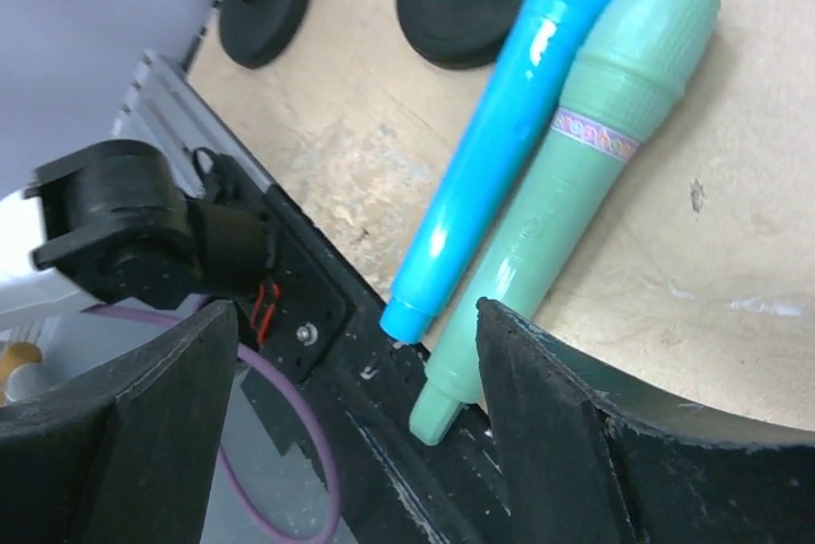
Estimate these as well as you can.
**Question:** To come at the green microphone from its side facing away from the gripper, should you approach it from its right or left, in the camera's view?
**Answer:** right

**Question:** For a person standing where the camera is and facing the same way, which hand, right or left, is nearer to the green microphone?
**Answer:** right

